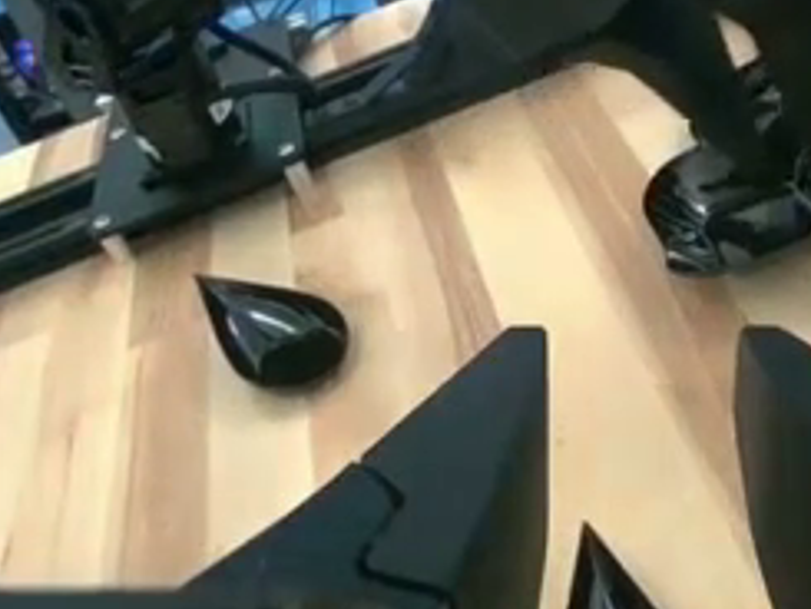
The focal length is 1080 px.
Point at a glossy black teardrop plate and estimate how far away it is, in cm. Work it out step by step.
Position in the image: (283, 332)
Edges: (263, 386), (277, 288)
Apparent span = √((277 − 263)² + (386 − 288)²) = 99 px
True span ≈ 4.5 cm
Depth = focal length × true span / apparent span = 1080 × 4.5 / 99 = 49.1 cm
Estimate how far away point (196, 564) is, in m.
0.392
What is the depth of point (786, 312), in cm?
40.9
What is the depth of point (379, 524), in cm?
6.6
